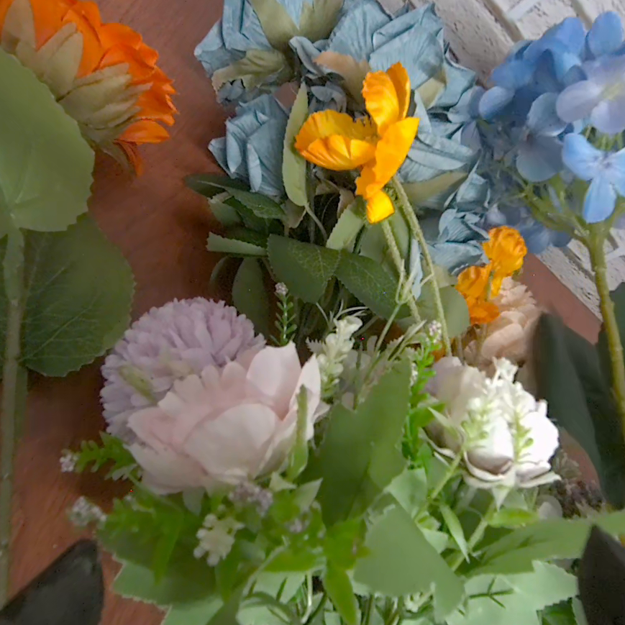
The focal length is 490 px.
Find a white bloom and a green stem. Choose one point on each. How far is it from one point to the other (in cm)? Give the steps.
White bloom: pixel (502, 431), depth: about 16.4 cm
Green stem: pixel (13, 262), depth: about 16.8 cm
Gap across the image: about 17.7 cm
Depth gap = 16.8 - 16.4 = 0.4 cm
Distance = sqrt(gap across the image^2 + depth gap^2) = sqrt(17.7^2 + 0.4^2) = 17.7 cm
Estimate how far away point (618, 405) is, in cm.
26.2
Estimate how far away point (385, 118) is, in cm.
20.7
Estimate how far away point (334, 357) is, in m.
0.176
